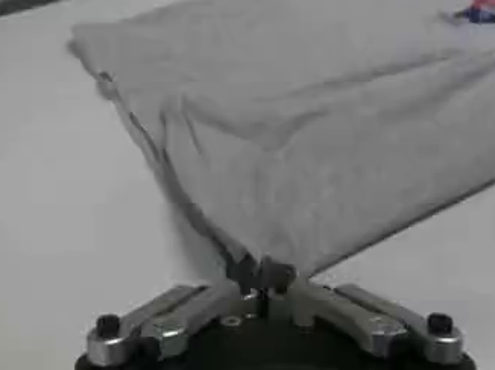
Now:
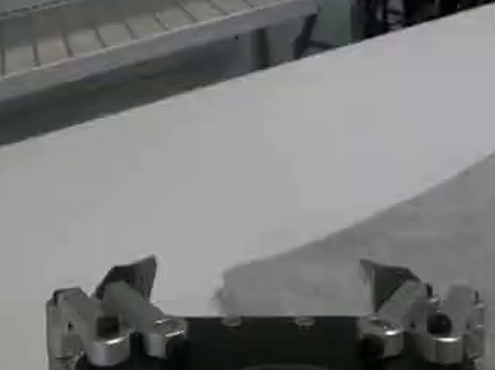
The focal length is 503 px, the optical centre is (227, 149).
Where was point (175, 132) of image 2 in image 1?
[63, 25]
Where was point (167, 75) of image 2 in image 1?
hidden
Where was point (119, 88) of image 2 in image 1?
hidden
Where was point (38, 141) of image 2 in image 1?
out of view
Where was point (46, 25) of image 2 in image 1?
out of view
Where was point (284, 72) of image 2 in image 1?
out of view
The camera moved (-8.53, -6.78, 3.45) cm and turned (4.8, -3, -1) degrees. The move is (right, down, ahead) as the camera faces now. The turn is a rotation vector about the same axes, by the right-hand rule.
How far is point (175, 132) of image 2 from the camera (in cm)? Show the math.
Same point in image 1: (63, 25)
Lens distortion: small
Without the rotation = (63, 25) rotated by (-4.8, 3, 1) degrees = (96, 68)
Parallax in x = 96 - 175 = -79 px
Pixels from centre = 96 - 227 = -131 px
Depth = (focal length × move right - pixels from centre × move ahead) / parallax = (503 × (-8.53) - (-131) × 3.45) / (-79) = (-4290.59 - (-451.95)) / (-79) = -3838.64 / (-79) = 48.6 cm
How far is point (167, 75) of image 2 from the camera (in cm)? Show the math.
Same point in image 1: hidden, so can't triangulate
Depth by eye ≈ 128.3 cm
